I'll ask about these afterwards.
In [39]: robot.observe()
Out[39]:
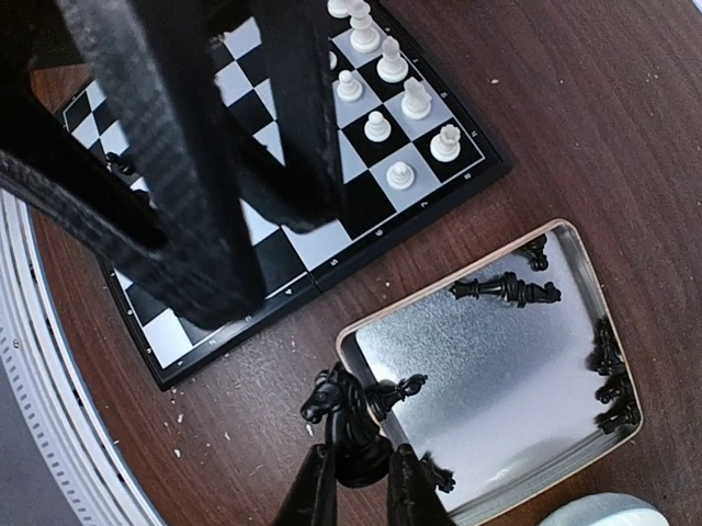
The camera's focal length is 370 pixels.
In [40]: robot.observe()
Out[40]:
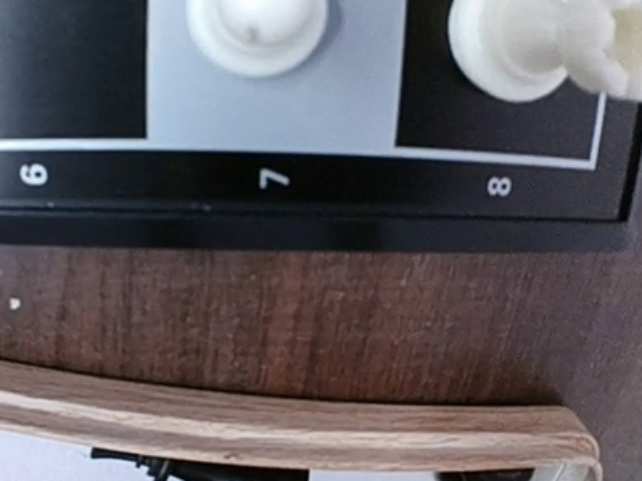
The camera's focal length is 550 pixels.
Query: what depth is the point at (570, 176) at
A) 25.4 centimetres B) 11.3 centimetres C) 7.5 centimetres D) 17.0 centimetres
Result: C
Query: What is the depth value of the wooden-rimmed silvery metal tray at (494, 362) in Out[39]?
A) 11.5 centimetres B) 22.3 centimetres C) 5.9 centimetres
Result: B
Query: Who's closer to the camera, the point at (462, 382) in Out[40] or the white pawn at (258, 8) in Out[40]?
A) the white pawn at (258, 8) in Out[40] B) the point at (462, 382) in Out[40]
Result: A
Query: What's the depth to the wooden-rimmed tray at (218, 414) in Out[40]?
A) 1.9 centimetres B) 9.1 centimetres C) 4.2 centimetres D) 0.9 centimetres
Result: B
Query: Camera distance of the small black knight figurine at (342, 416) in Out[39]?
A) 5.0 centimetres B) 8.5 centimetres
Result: B
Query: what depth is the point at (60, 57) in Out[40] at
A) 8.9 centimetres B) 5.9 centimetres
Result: B
